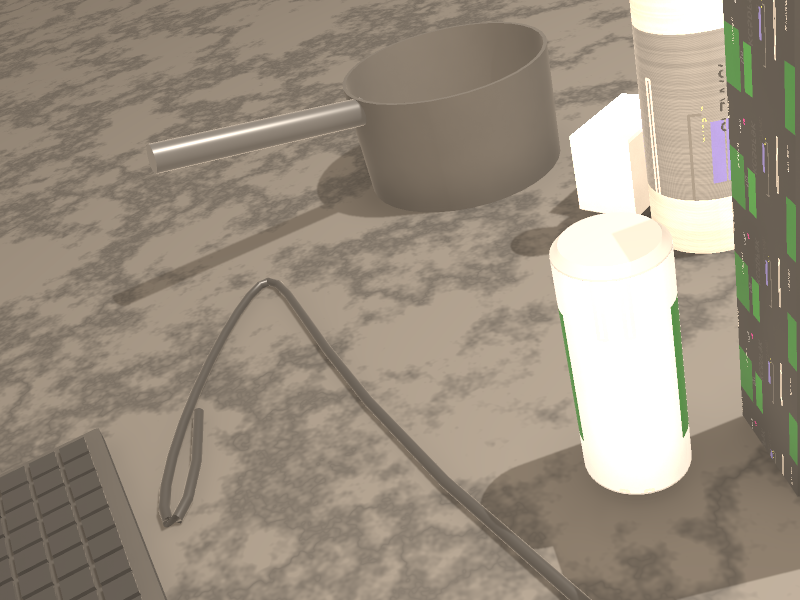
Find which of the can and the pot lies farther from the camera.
The pot.
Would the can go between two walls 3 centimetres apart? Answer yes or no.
No.
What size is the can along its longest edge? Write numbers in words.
Fourteen centimetres.
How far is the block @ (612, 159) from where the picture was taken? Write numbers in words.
Sixty-six centimetres.
